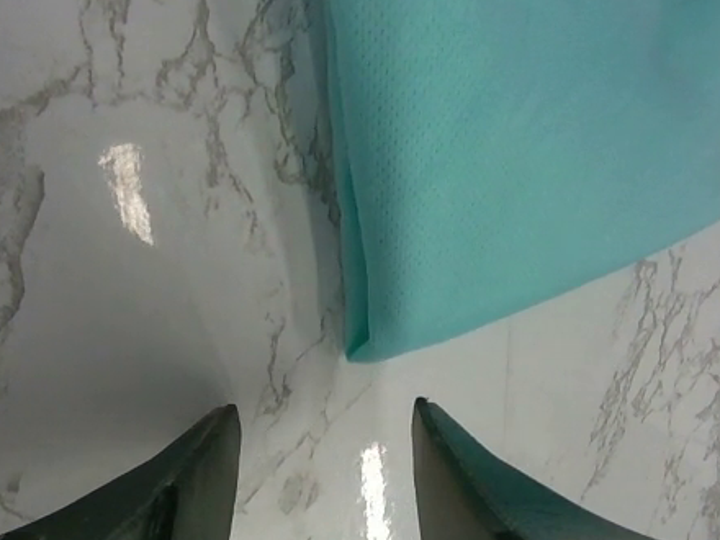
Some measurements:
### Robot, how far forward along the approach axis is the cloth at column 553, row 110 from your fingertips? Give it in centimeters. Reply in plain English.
Moving straight along its axis, the tool tip reaches the level of the cloth at column 553, row 110 after 5.1 cm.

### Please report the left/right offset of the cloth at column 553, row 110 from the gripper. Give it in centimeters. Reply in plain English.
For the fingers to line up with the cloth at column 553, row 110, the hand should shift 5.3 cm right.

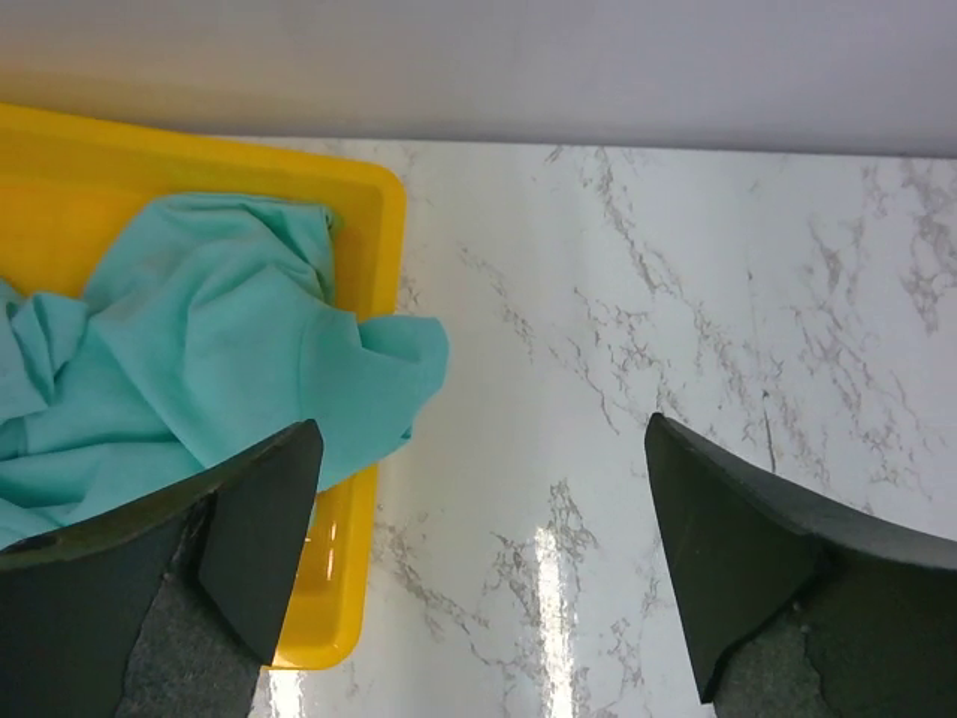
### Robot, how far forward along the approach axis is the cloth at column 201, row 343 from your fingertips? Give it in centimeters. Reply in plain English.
Moving straight along its axis, the tool tip reaches the level of the cloth at column 201, row 343 after 10.6 cm.

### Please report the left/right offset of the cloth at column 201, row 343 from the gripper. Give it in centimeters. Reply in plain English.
For the fingers to line up with the cloth at column 201, row 343, the hand should shift 13.6 cm left.

